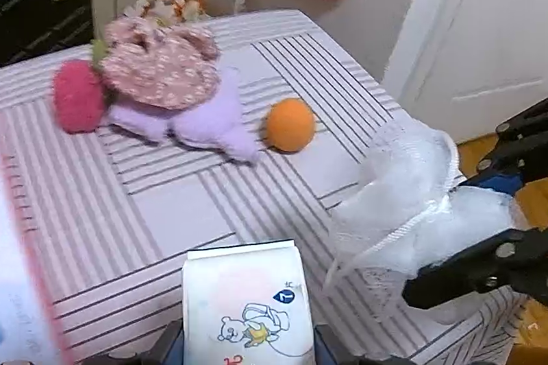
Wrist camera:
<question>ok so the wet-wipe pack seen at (253, 360) and the striped bench seen at (175, 211), which one is further away from the camera in this shot
Format: JSON</question>
<answer>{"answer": "striped bench"}</answer>
<question>Test: the orange ball seen at (290, 125) width greater than 0.017 meters? Format: JSON</question>
<answer>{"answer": true}</answer>
<question>Range to the orange ball seen at (290, 125)? Answer in m. Roughly is fine. Format: JSON</question>
<answer>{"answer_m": 0.37}</answer>
